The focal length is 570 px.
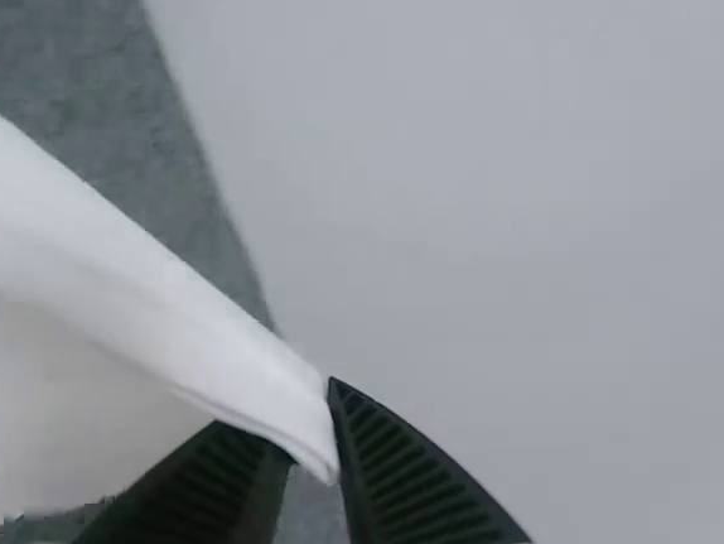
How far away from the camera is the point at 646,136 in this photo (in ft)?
0.925

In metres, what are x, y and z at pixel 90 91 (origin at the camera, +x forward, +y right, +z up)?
(0.302, -0.143, 0.095)

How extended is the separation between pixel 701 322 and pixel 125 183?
0.327 metres

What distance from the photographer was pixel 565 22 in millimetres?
273

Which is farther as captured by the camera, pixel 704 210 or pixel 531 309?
pixel 531 309

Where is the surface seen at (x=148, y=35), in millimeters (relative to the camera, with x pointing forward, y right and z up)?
(342, -127, 140)

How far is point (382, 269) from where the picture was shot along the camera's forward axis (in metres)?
0.375

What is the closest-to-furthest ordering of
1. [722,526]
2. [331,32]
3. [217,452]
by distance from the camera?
[217,452] < [331,32] < [722,526]

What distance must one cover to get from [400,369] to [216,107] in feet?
0.712

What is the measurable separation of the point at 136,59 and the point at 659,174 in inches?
11.53

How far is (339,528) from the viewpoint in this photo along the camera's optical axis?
50.6 centimetres

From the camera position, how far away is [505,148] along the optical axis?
30.9 centimetres

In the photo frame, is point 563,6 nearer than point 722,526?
Yes

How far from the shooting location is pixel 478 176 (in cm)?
32.1

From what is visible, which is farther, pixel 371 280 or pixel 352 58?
pixel 371 280

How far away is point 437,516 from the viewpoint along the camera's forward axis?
8.6 centimetres

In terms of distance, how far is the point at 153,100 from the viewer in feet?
1.123

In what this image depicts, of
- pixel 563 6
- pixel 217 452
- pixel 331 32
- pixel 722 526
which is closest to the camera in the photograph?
pixel 217 452

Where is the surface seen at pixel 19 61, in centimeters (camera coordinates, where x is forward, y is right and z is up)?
(26.8, -16.1, 9.9)

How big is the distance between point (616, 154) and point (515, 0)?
0.091 metres

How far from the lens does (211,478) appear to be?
0.093 metres

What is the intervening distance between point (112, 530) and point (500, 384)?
33.2 cm

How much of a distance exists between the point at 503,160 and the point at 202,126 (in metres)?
0.194
